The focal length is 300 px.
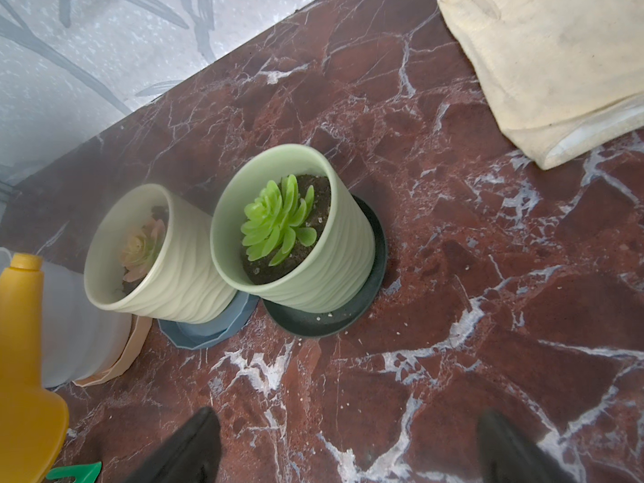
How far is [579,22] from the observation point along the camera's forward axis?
0.796ft

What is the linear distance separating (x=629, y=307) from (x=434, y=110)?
211mm

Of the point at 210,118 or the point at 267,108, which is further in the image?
the point at 210,118

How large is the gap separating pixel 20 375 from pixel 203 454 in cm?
22.0

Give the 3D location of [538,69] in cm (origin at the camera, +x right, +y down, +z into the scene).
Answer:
(18.6, -13.7, 24.8)

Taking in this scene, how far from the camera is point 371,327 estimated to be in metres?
0.250

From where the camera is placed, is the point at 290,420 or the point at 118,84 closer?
the point at 290,420

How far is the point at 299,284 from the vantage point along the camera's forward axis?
0.640ft

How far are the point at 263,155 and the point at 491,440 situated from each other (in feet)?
0.684

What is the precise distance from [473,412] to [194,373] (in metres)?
0.262

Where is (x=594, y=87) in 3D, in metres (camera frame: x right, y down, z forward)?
(0.212, -0.112, 0.221)

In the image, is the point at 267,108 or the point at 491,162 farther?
the point at 267,108

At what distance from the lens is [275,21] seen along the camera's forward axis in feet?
1.609

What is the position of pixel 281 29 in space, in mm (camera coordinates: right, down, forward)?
(-57, -287, 455)

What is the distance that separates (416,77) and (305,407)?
314mm

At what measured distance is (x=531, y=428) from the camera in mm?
181

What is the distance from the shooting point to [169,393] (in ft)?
1.074

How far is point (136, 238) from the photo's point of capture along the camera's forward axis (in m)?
0.275

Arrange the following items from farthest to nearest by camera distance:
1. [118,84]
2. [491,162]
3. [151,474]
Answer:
1. [118,84]
2. [491,162]
3. [151,474]

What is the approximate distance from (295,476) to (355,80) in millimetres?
367

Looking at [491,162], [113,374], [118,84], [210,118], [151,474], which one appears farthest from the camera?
[118,84]

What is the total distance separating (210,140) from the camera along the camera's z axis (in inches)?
17.40

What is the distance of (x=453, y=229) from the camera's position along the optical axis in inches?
9.64
